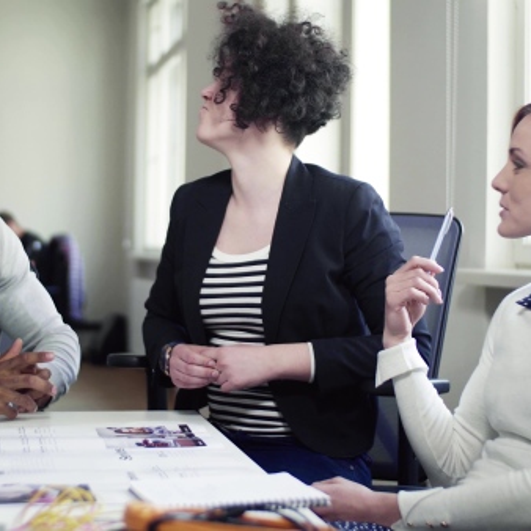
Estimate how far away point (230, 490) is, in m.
1.022
